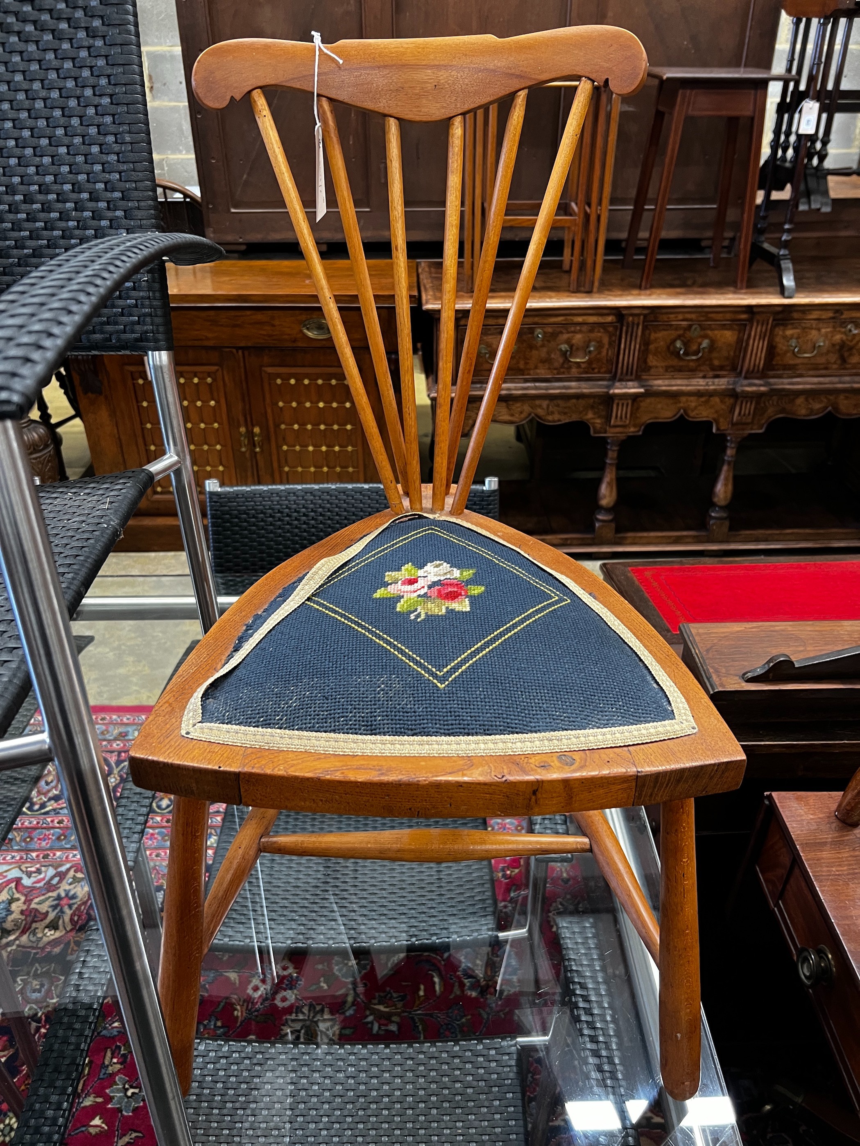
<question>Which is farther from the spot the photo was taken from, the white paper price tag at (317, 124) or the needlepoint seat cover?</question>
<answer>The white paper price tag.</answer>
